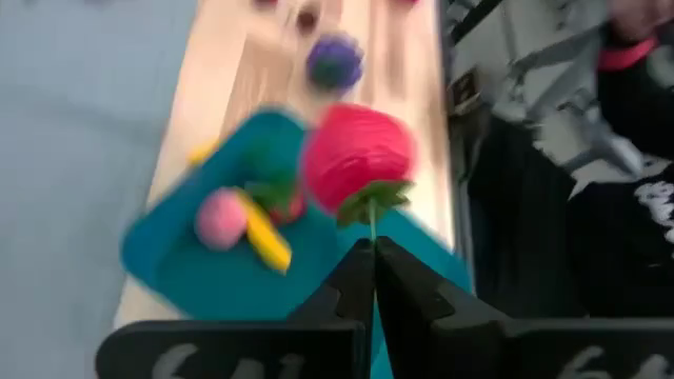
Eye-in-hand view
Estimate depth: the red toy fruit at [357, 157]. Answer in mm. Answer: 110 mm
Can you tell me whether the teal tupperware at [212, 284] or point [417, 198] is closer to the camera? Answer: the teal tupperware at [212, 284]
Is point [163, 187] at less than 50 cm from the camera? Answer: yes
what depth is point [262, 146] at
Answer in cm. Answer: 21.7 cm
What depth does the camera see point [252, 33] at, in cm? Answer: 31.0 cm
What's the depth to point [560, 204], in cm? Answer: 80.8 cm
